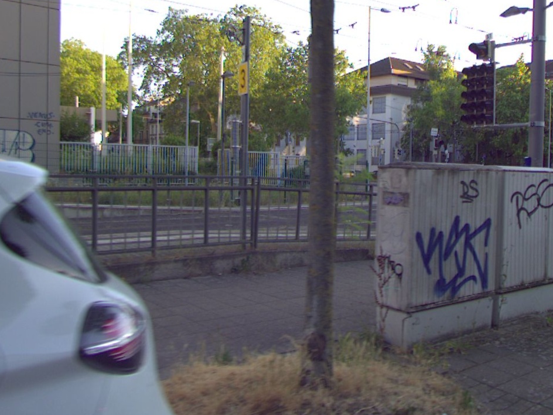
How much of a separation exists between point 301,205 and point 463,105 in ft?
22.4

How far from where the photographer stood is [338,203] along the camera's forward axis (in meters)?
3.30

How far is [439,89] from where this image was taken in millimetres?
66714

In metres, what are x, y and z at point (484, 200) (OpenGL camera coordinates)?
(1.76, 0.06, -4.83)

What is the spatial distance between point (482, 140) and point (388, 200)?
77.7 meters

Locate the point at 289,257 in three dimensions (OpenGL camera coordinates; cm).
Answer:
(19, -65, -799)

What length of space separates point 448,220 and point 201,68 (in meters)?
73.8

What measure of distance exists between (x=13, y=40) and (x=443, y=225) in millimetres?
24075

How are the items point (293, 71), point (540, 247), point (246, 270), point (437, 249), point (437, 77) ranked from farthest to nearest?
1. point (437, 77)
2. point (293, 71)
3. point (246, 270)
4. point (540, 247)
5. point (437, 249)

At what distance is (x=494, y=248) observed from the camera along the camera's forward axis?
4.98 m

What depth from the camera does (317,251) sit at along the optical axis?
826cm

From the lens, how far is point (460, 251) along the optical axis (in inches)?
185

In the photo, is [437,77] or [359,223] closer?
[359,223]

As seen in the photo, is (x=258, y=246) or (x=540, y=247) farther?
(x=258, y=246)

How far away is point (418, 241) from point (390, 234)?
242 mm

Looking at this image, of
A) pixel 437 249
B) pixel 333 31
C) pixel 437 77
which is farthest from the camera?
pixel 437 77

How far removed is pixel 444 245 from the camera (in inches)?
180

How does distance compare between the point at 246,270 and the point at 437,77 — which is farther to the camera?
the point at 437,77

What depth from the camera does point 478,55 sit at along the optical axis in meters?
13.1

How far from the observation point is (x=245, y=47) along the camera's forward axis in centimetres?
761

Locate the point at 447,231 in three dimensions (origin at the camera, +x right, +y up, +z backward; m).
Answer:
(1.37, -0.18, -4.58)

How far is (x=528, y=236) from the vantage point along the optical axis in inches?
210

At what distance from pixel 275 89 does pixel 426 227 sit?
54359 mm
